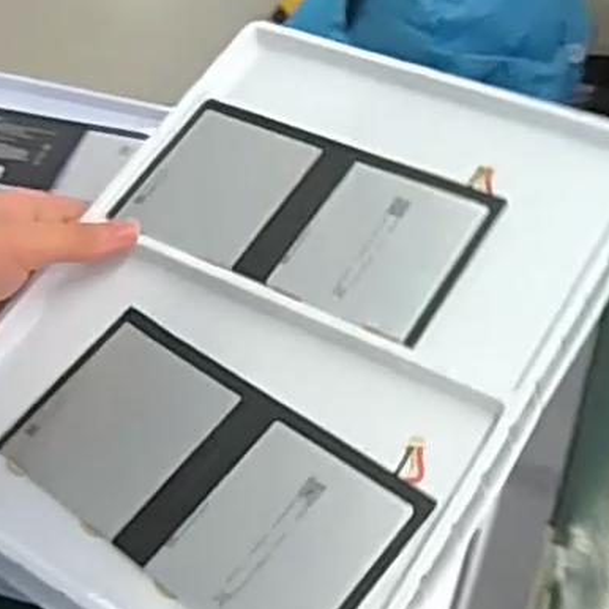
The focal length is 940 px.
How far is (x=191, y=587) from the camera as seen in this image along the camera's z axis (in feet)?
1.186

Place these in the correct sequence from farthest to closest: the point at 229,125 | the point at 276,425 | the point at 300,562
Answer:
1. the point at 229,125
2. the point at 276,425
3. the point at 300,562

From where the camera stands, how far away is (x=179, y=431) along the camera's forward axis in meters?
0.405

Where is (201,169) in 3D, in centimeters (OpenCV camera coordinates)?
(-5.4, -7.0, 49.8)

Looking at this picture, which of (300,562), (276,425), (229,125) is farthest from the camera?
(229,125)

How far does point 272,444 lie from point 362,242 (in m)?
0.112

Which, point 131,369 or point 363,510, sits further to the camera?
point 131,369

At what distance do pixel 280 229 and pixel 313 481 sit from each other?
0.436 ft

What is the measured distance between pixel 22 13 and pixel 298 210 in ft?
6.834

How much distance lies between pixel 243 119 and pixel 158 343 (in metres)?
0.145

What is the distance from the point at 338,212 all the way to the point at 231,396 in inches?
4.34

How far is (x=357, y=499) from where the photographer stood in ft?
1.226

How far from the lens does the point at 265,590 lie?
0.357 m

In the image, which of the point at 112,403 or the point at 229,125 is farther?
the point at 229,125

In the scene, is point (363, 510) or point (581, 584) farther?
point (581, 584)

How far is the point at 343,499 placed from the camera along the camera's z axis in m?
0.375

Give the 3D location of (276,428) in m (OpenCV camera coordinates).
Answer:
(-0.012, 0.053, 0.398)

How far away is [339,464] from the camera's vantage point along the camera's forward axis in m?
0.384

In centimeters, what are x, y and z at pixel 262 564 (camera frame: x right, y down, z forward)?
(-1.6, 10.2, 36.3)

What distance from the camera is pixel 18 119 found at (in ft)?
2.362

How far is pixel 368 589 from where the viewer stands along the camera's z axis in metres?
0.352

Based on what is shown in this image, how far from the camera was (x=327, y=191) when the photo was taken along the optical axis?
1.547 feet

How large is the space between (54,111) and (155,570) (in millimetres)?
461
